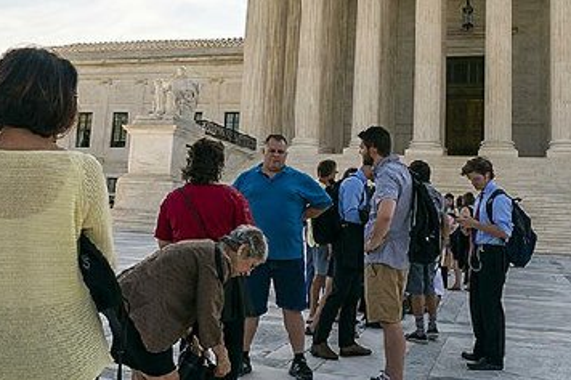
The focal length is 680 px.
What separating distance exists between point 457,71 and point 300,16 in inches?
310

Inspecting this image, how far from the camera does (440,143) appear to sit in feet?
83.9

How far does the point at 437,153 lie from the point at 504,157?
2.41m

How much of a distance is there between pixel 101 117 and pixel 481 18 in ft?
74.6

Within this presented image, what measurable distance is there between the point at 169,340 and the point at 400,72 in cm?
3011

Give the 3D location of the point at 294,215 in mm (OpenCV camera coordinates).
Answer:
(71, 185, 5268)

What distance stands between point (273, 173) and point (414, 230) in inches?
46.9

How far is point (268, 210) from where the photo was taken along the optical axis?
17.3 ft

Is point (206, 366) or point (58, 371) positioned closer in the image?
point (58, 371)

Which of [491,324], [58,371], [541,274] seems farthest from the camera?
[541,274]

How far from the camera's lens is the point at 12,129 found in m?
1.97

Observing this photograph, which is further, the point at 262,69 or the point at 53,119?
the point at 262,69

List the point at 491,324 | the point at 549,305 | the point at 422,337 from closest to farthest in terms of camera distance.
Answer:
the point at 491,324
the point at 422,337
the point at 549,305

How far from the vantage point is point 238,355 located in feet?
12.7

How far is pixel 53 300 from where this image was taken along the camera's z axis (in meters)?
1.97

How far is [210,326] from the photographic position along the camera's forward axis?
9.94ft

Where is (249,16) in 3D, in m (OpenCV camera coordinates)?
(-1.53, -7.41, 28.38)

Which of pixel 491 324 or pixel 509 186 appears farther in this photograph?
pixel 509 186

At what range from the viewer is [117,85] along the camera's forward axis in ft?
133

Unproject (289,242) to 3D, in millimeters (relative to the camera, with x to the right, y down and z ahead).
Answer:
(34, 391, 5256)

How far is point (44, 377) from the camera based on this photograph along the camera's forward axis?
6.33 ft

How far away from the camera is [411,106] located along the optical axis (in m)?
31.4

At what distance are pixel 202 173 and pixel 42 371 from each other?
7.45ft
